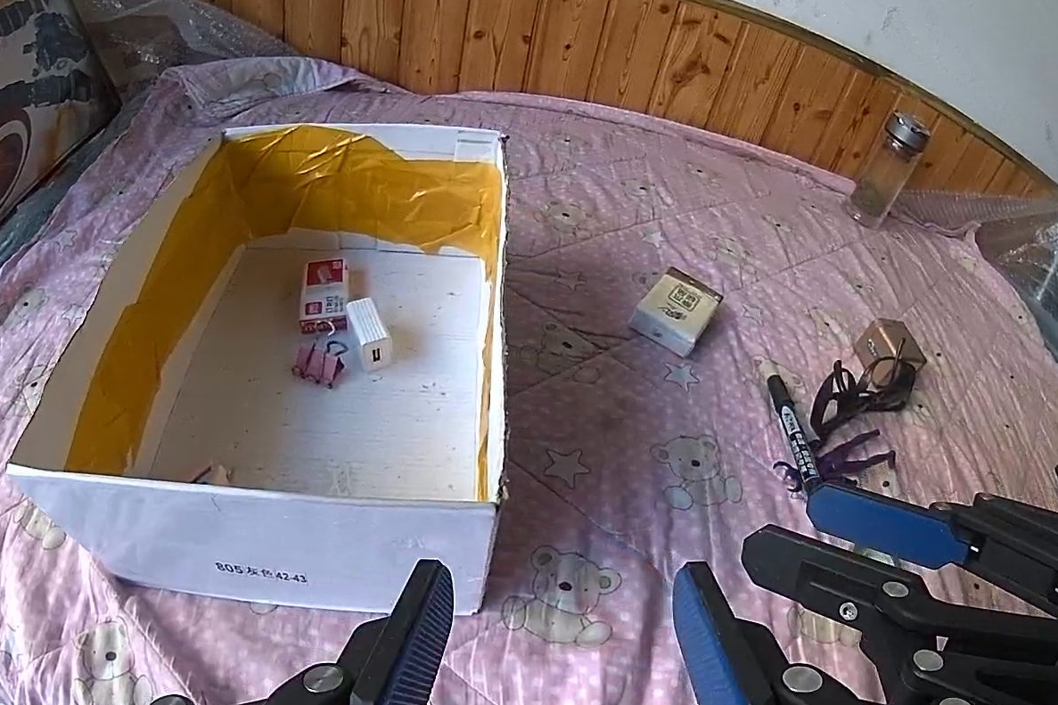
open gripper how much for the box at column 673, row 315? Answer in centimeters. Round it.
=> 5 centimeters
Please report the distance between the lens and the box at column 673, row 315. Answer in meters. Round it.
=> 0.42 meters
